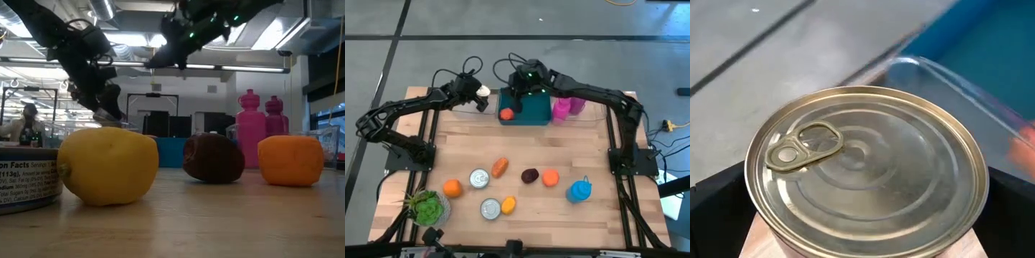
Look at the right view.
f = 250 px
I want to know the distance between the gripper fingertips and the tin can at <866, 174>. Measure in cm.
2.7

